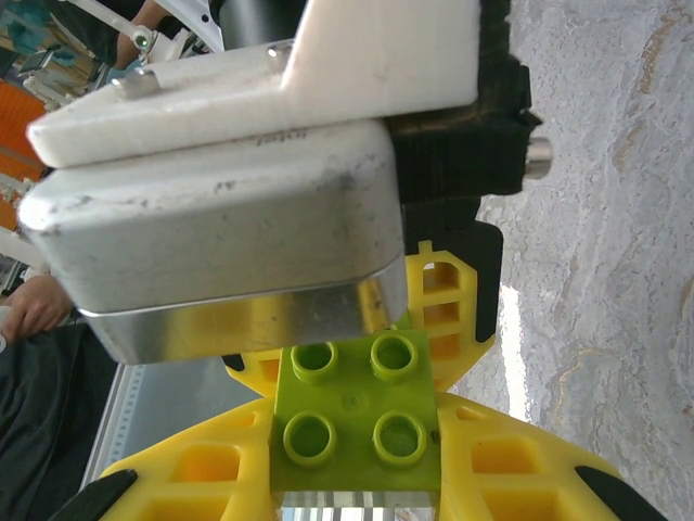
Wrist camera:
- the point at column 164, row 154 depth from viewpoint: 48 millimeters
- farther of the point at column 470, row 415 and the point at column 17, row 56: the point at column 17, row 56
- lens-to-point at column 368, row 446 distance: 76 millimeters
- straight-line distance the point at column 17, row 56 to the point at column 80, row 461: 3550 millimeters
- point-to-point distance the point at column 368, row 446–the point at column 164, row 154: 59 millimeters
